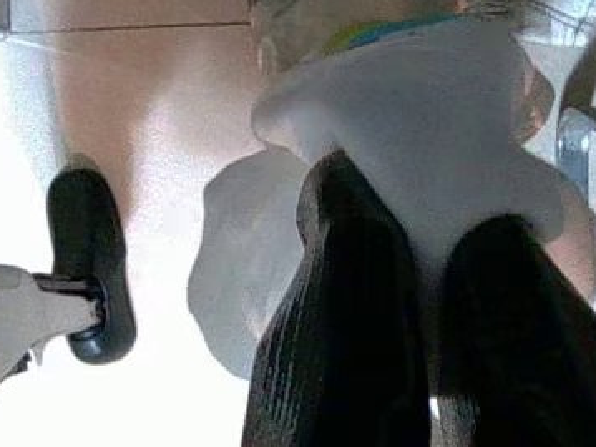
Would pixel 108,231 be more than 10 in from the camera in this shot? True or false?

True

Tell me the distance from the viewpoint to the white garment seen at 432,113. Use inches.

3.4 in

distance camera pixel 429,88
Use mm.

91 mm

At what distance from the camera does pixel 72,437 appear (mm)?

725 mm

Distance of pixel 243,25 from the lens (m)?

0.628 m

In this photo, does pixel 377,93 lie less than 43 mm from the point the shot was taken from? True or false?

False

